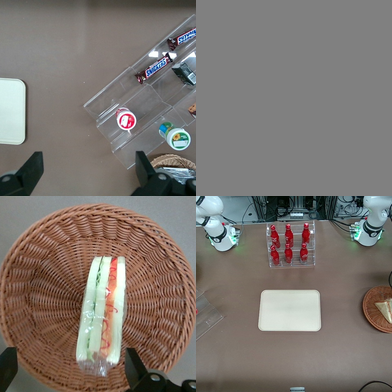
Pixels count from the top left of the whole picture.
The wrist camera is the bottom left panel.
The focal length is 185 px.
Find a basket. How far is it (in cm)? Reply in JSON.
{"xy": [37, 294], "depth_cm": 31.5}
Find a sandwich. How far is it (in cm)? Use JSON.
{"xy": [103, 313], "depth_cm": 22.2}
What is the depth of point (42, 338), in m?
0.327
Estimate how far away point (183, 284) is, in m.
0.249
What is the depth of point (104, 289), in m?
0.236
